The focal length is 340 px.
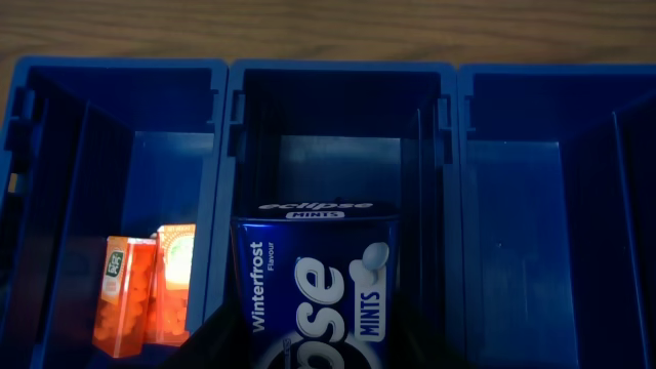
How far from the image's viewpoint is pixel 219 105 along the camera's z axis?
14.8 cm

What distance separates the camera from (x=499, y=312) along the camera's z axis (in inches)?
7.96

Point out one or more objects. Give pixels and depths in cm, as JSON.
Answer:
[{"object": "dark blue mint box", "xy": [313, 297], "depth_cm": 7.5}]

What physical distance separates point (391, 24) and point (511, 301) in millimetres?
208

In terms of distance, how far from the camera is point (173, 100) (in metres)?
0.19

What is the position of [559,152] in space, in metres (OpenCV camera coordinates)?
(0.152, -0.023, 0.218)

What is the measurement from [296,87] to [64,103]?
0.398 feet

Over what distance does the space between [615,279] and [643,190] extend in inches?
1.84

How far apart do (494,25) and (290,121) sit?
0.568ft

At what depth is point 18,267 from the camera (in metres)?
0.15

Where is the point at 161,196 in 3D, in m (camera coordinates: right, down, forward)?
(-0.108, 0.006, 0.219)

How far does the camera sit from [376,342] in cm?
6.6

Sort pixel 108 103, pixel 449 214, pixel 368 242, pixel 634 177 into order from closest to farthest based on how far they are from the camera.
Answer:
pixel 368 242, pixel 449 214, pixel 634 177, pixel 108 103

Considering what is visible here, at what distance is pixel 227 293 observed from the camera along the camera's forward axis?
13.1 cm

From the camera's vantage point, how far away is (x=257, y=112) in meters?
0.17

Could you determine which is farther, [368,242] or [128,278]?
[128,278]

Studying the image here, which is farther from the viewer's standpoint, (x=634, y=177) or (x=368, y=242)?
(x=634, y=177)

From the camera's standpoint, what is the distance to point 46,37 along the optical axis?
259 mm
